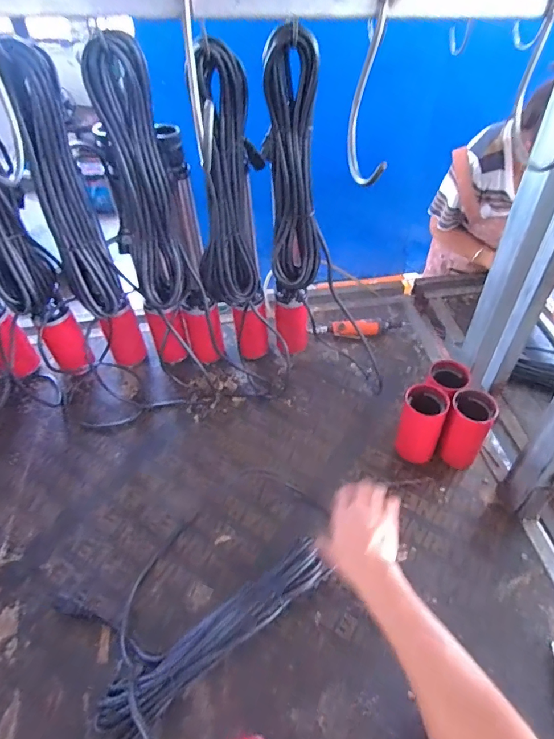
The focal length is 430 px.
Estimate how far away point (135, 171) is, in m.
0.530
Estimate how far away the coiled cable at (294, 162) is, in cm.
60.0
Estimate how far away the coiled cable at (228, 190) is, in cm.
60.3
